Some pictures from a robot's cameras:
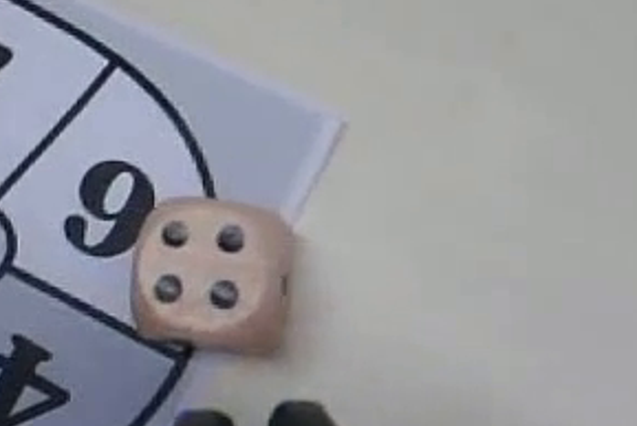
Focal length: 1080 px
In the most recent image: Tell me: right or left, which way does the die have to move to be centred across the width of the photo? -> right
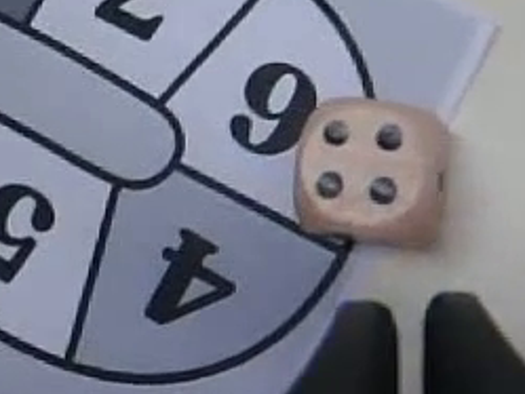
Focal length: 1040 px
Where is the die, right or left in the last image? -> right
